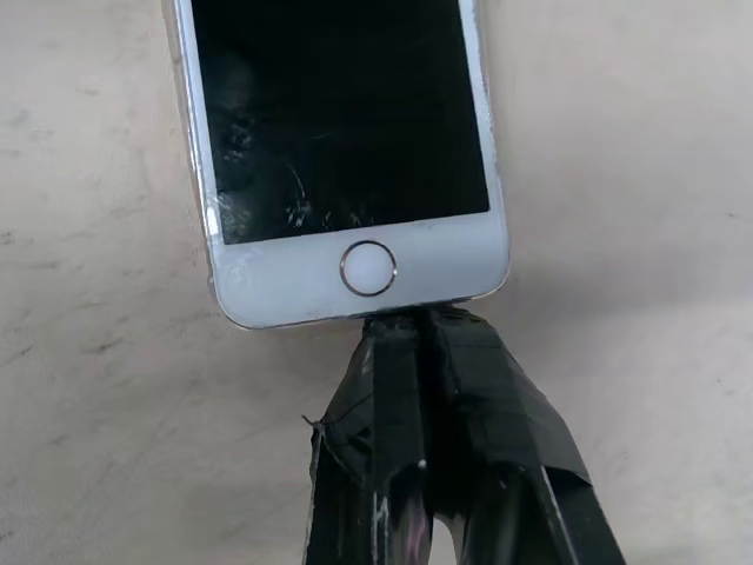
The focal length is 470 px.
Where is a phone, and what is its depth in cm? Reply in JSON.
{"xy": [338, 114], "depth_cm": 8.7}
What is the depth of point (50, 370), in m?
0.09
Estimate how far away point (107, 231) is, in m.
0.09
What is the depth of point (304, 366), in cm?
9.8
